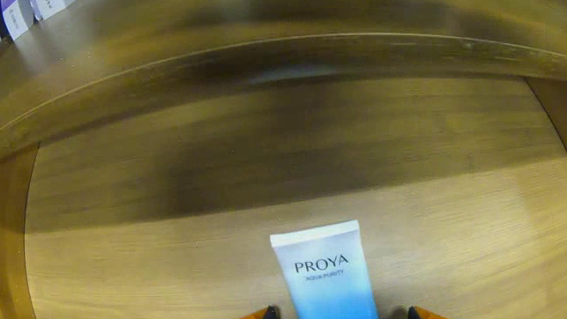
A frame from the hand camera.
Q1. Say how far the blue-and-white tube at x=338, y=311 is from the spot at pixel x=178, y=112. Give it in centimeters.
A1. 18.8

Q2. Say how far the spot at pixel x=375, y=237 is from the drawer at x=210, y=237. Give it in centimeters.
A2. 9.6

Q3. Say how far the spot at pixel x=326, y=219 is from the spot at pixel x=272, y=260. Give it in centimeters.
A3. 4.0

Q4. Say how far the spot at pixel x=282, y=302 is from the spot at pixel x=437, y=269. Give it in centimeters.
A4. 9.1

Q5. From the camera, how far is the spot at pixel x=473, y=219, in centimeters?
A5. 14.4

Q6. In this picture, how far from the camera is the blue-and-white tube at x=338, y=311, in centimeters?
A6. 11.4

